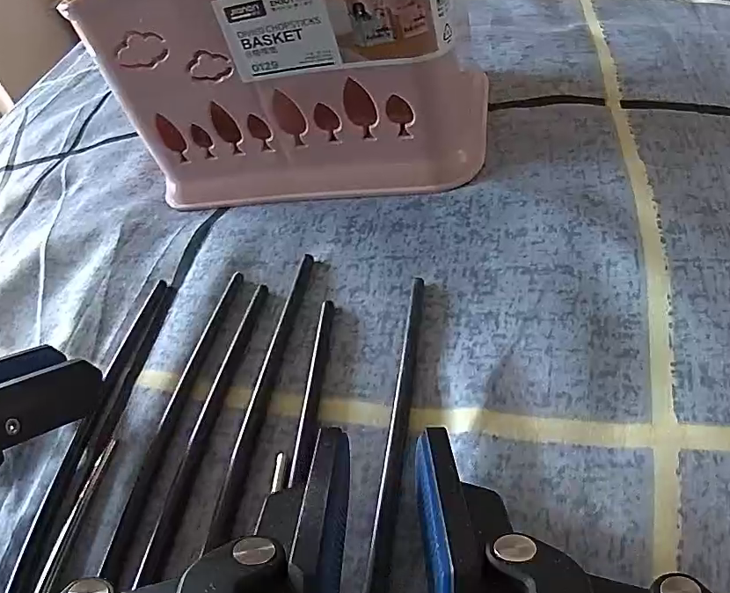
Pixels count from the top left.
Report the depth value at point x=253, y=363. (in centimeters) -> about 17 centimeters
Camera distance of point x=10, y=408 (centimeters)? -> about 13 centimeters
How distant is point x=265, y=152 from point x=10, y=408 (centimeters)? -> about 14 centimeters
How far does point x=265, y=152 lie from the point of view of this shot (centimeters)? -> about 21 centimeters
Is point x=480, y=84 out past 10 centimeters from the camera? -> yes
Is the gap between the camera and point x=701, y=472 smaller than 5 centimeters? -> no
